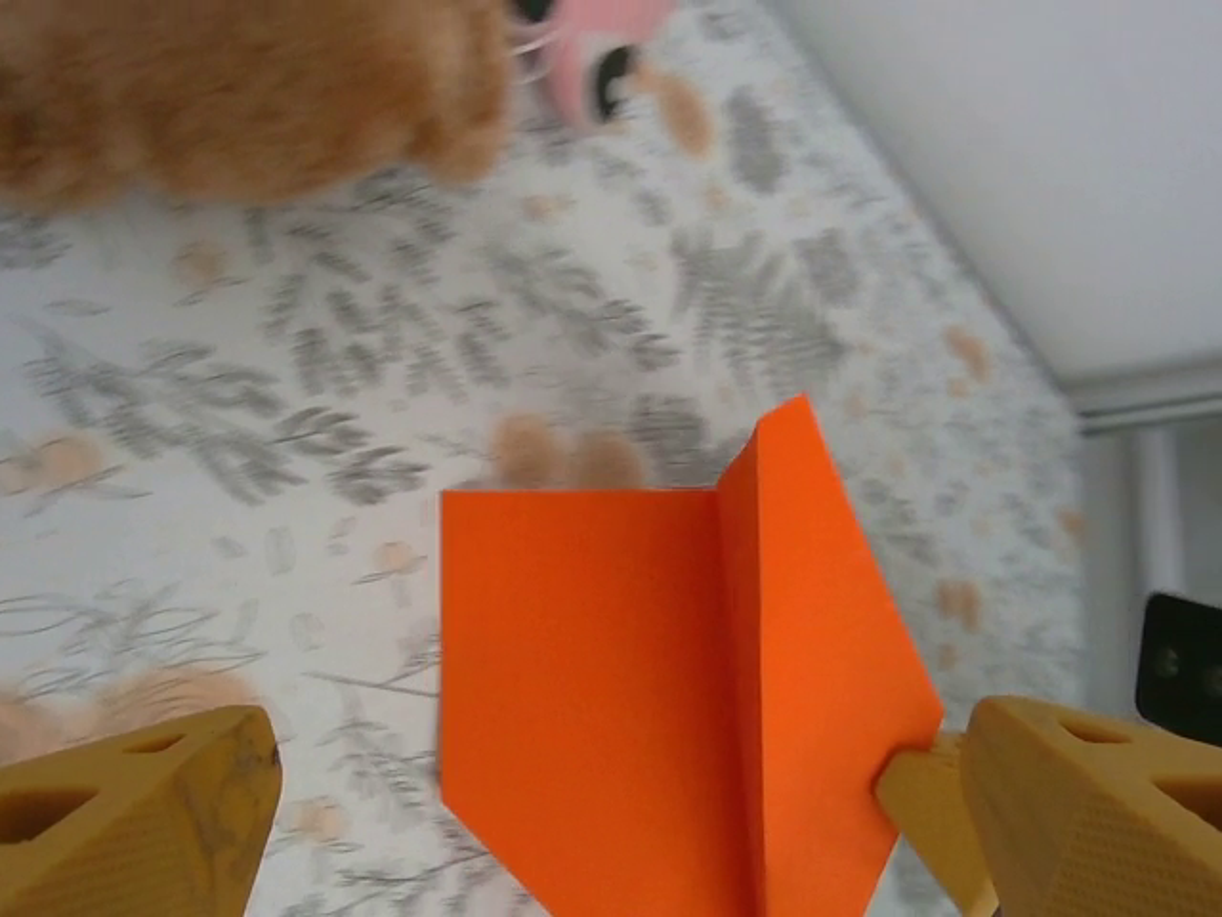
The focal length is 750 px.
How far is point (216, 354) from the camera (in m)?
0.208
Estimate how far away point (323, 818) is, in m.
0.212
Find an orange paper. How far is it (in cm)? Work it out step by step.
Pixel: (684, 682)
Opposite edges: (443, 658), (917, 658)
Size in pixels = 917 - 443 = 474 px
Physical size ~ 14.3 cm
Distance = focal length * physical size / size in pixels = 750 * 14.3 / 474 = 22.6 cm
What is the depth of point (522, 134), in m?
0.296
